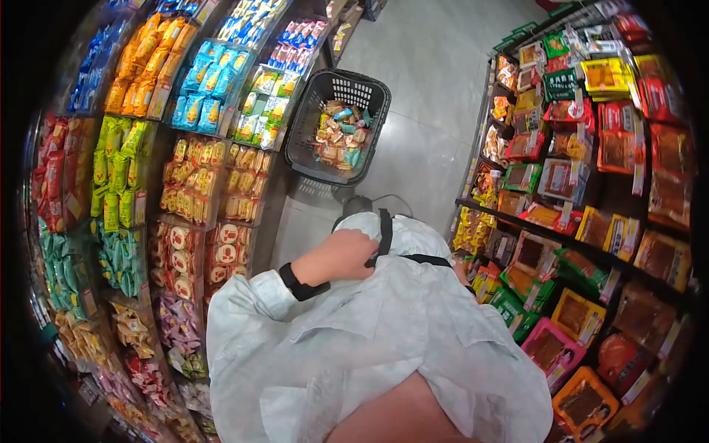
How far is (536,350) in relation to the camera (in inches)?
23.26

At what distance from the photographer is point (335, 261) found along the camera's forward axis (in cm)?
39.0

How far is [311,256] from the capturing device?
37.9 cm

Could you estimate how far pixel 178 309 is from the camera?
2.023 feet

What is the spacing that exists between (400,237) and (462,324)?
10.82 inches

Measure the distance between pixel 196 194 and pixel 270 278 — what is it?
47.9 cm

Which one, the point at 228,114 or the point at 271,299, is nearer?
the point at 271,299

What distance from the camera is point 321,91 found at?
985mm

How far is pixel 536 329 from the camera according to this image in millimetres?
641

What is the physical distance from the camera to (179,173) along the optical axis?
1.811 ft

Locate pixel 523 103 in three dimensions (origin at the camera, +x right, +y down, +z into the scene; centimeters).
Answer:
(95.8, -73.2, 94.5)

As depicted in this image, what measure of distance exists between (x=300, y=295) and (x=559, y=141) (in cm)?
117.4

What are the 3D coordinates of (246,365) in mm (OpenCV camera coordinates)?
(-146, 176, 221)

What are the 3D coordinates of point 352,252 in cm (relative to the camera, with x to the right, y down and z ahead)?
(-1.7, 4.5, 40.4)

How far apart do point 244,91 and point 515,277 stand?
135.9 centimetres

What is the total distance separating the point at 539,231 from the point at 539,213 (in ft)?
0.379

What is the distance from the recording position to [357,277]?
0.419 metres

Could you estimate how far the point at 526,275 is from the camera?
80.9 cm

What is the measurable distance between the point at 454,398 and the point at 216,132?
0.767 metres

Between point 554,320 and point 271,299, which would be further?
point 554,320
